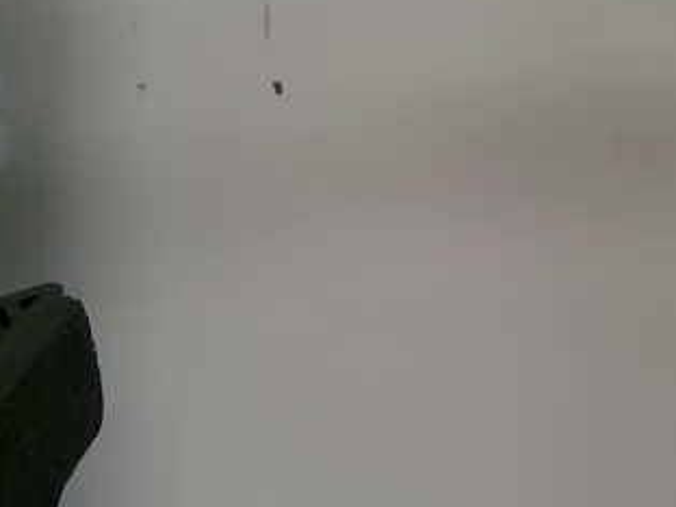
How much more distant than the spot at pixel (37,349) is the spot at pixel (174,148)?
27.1 centimetres.
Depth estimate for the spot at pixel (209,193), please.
36.9 centimetres.
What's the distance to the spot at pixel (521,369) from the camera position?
34.1 centimetres.
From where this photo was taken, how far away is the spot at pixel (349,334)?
34.7 centimetres.
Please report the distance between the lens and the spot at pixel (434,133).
37.7 centimetres.
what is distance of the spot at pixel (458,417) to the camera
33.5 centimetres.
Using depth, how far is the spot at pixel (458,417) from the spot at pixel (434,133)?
12.6 centimetres.
